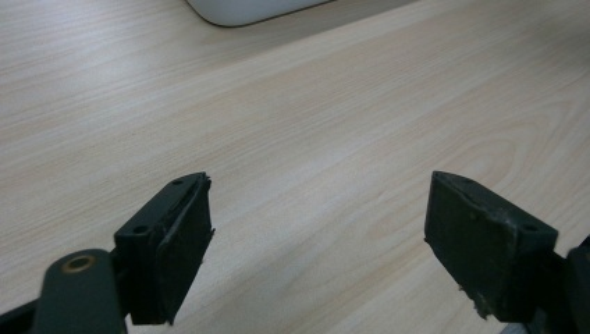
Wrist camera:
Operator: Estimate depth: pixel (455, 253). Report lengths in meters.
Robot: 0.080
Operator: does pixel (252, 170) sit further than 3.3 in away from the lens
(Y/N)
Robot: Y
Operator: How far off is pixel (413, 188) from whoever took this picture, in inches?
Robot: 6.8
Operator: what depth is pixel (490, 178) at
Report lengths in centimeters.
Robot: 18.3
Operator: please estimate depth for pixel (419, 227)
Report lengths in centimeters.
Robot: 15.9
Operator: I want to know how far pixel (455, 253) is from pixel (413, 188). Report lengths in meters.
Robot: 0.095
